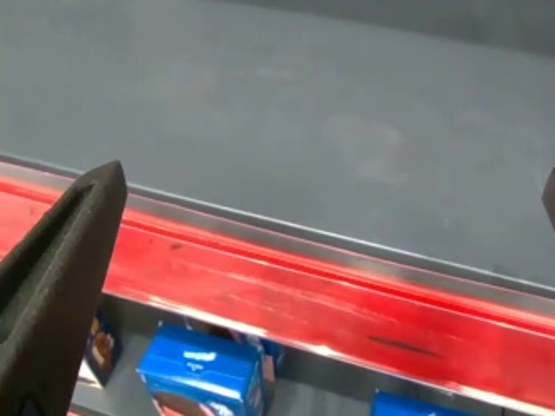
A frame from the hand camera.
Relative to the spot at pixel (281, 331), the spot at pixel (221, 415) is further back by 23 cm.
In the comparison between the spot at pixel (440, 87) and the spot at pixel (383, 256), the closer to the camera is the spot at pixel (383, 256).
The spot at pixel (380, 415) sits 39 cm from the camera.
